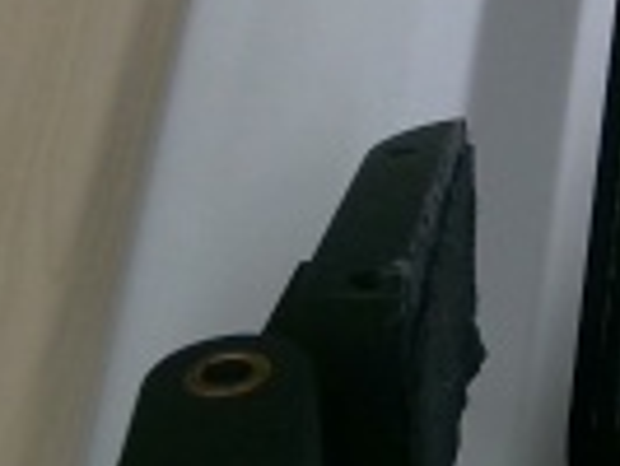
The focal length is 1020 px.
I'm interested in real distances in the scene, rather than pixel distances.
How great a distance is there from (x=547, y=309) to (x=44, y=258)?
0.209 meters

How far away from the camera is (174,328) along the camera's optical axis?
0.151m

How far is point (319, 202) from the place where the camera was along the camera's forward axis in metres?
0.153

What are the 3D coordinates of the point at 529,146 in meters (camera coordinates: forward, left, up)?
(0.148, -0.032, 0.013)

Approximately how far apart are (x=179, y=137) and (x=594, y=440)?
82mm

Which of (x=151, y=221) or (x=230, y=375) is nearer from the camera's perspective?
(x=230, y=375)

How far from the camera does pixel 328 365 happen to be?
77 mm

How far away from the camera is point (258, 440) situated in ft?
0.218

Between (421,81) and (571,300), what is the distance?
40 mm

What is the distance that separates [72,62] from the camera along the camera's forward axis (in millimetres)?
328

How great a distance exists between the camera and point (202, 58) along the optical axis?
0.161 meters

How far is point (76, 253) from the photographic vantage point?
317mm

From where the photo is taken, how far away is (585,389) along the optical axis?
104 mm

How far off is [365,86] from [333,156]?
0.038ft

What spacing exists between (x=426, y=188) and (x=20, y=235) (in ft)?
0.818

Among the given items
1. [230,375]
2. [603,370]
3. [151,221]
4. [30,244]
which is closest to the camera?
[230,375]

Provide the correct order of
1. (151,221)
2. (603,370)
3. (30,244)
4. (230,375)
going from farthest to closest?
(30,244)
(151,221)
(603,370)
(230,375)

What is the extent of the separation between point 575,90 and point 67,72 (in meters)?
0.213

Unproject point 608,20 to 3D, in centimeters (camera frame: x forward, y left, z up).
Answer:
(14.9, -4.5, 3.2)

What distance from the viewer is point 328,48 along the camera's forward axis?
15.7cm

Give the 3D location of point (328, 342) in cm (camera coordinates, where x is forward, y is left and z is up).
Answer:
(7.6, -0.2, -0.8)
